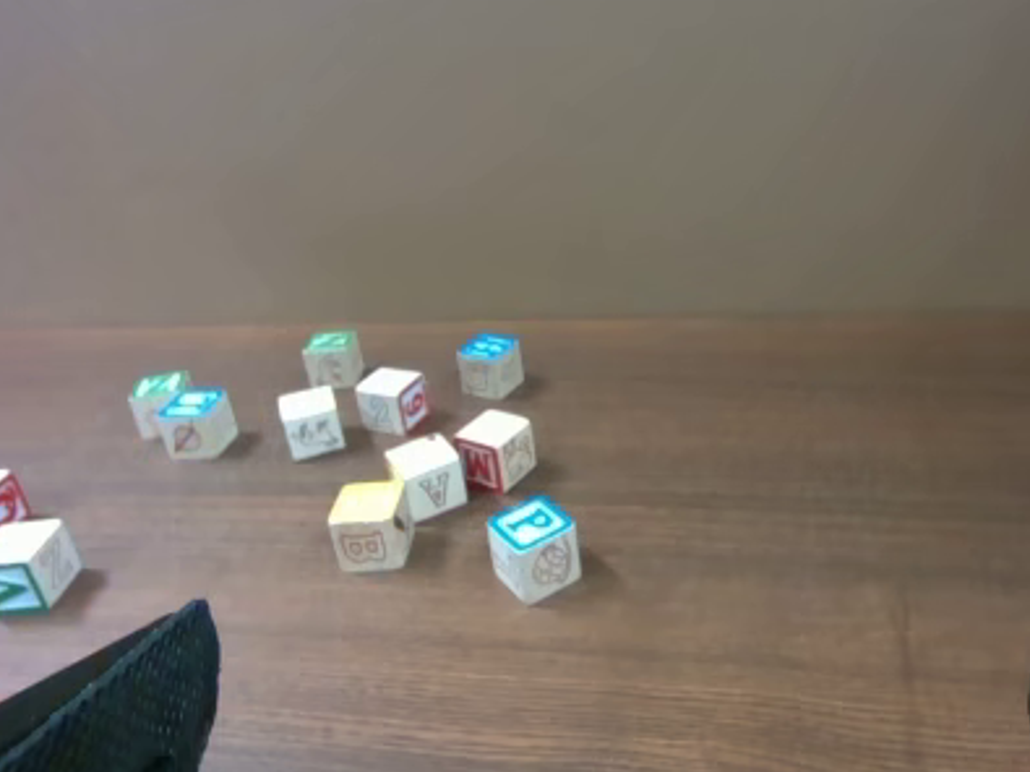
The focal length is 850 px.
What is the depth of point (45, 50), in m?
0.602
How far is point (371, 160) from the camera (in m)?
0.613
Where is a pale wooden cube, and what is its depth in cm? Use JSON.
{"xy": [22, 569], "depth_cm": 37.6}
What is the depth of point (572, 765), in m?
0.296
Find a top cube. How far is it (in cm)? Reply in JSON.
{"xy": [491, 358], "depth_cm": 52.8}
